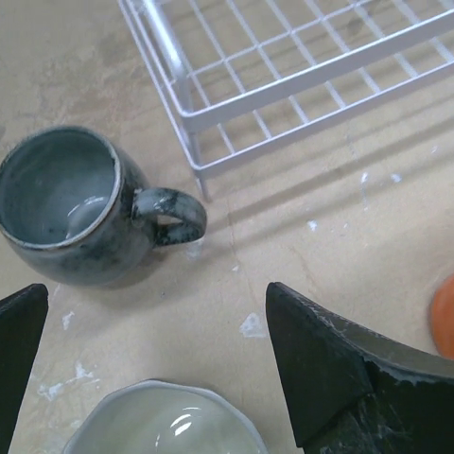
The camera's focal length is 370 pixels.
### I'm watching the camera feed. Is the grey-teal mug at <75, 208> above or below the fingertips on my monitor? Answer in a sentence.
The grey-teal mug at <75, 208> appears above the fingertips in the image.

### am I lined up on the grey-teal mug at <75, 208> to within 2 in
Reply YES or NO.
NO.

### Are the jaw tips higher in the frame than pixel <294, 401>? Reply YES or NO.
YES.

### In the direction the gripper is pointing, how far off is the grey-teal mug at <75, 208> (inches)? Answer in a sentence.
The gripper's remaining advance to be level with the grey-teal mug at <75, 208> is 4.9 in.

